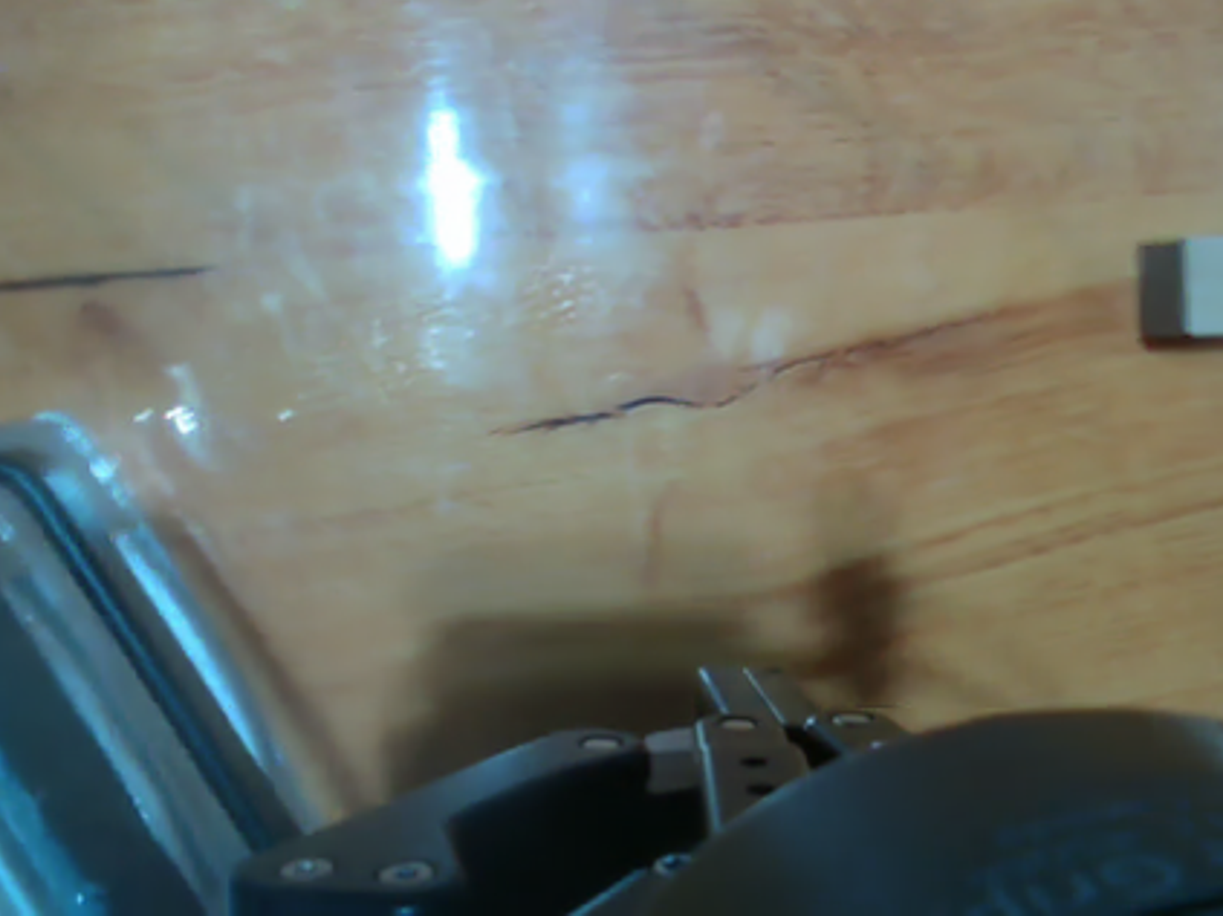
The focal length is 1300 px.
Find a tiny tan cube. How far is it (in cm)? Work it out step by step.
Pixel: (1215, 278)
Edges: (1212, 237), (1217, 335)
Span in the image = sqrt((1217 - 1212)^2 + (335 - 237)^2) = 98 px
True span: about 2.9 cm
Depth = focal length * true span / span in the image = 1300 * 2.9 / 98 = 38.5 cm
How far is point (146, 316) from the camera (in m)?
0.402
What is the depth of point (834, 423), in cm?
41.2
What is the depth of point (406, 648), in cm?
40.8
